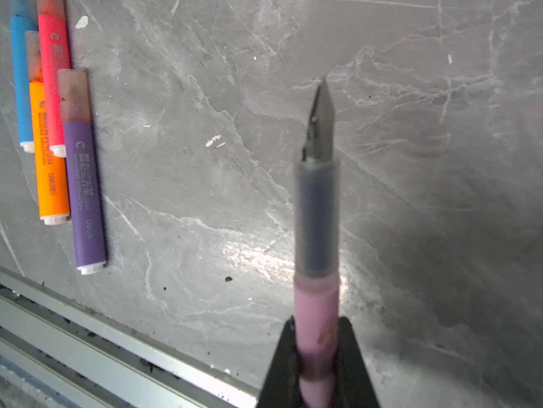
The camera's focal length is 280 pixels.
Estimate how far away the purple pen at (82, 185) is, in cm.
18.4
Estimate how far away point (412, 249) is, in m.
0.14
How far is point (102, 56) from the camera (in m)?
0.20
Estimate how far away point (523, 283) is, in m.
0.12
